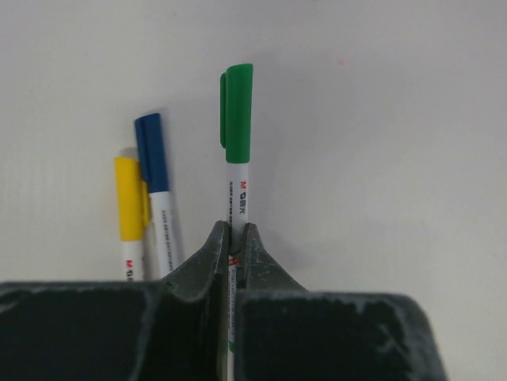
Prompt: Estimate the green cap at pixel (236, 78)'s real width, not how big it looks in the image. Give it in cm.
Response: 1.3 cm

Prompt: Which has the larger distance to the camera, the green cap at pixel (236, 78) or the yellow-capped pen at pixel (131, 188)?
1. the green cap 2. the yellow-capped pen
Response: 2

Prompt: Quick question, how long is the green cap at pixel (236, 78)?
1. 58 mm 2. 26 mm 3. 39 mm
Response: 3

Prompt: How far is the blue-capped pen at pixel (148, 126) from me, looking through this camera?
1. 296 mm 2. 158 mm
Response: 2

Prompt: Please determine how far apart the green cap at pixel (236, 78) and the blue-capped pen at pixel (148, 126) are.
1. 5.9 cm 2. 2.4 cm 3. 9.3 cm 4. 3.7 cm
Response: 1

